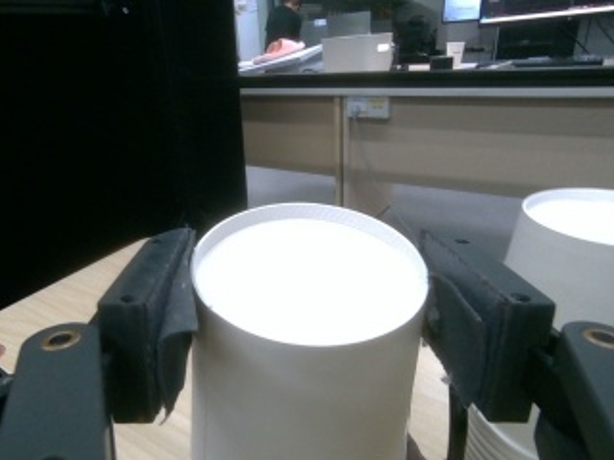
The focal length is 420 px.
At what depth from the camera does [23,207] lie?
1112 mm

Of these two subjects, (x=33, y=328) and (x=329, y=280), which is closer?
(x=329, y=280)

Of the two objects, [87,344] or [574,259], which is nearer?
[87,344]

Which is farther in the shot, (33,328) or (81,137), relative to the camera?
(81,137)

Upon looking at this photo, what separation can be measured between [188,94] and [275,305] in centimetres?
136.4

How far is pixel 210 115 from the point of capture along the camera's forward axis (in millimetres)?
1354

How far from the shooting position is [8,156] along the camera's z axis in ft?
3.47

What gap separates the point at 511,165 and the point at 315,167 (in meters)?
0.76

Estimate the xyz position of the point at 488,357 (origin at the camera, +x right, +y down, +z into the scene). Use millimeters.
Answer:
(32, 23, 76)

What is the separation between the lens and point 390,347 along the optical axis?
0.259 ft

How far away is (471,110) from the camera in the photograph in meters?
1.48

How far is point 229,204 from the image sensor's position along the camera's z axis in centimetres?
151.2

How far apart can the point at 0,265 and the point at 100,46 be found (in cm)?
71.2

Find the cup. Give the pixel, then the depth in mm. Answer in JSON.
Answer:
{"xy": [307, 324], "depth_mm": 78}

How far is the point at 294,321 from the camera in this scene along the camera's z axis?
7.8 cm

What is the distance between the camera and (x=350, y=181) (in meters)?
1.81

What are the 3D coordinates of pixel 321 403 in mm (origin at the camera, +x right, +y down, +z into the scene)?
(2, 32, 77)

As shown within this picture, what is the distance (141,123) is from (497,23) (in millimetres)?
1402
